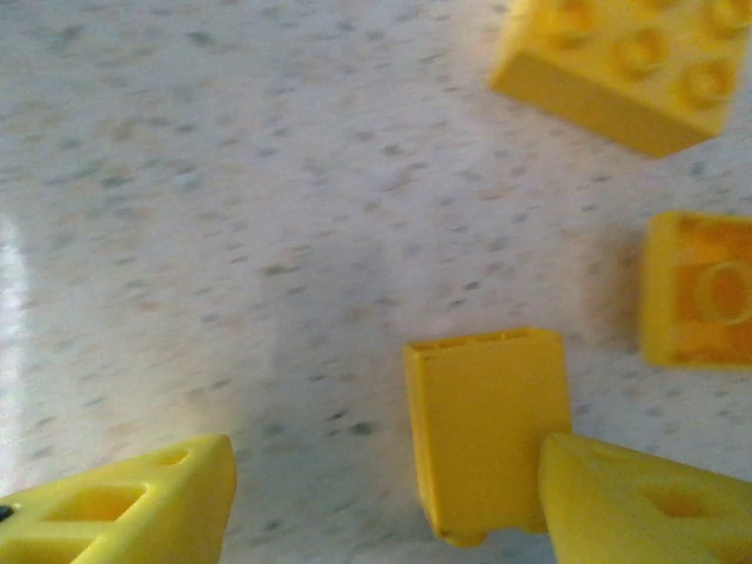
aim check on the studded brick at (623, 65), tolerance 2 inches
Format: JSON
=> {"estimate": false}
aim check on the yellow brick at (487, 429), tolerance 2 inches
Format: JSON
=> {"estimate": true}
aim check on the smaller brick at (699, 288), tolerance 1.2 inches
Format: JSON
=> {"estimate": false}
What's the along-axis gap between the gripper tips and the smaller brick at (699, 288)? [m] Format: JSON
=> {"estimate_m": 0.014}
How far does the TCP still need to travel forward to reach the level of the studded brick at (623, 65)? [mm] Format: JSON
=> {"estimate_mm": 34}
